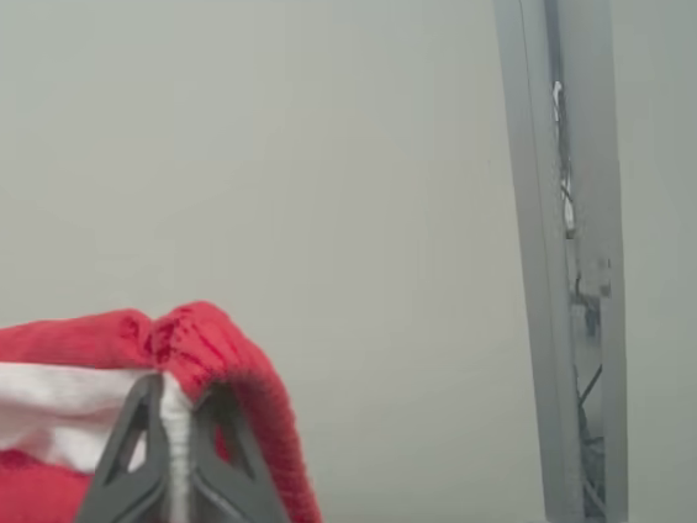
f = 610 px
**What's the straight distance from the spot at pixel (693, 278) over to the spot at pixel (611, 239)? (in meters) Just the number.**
0.066

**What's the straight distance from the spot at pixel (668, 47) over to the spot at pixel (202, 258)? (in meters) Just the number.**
0.436

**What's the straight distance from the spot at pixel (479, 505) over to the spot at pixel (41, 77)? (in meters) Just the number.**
0.681

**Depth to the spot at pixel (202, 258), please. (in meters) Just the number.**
0.674

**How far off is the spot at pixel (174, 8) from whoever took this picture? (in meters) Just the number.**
0.622

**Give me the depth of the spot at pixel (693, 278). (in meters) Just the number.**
0.569

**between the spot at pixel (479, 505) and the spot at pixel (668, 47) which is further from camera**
spot at pixel (479, 505)

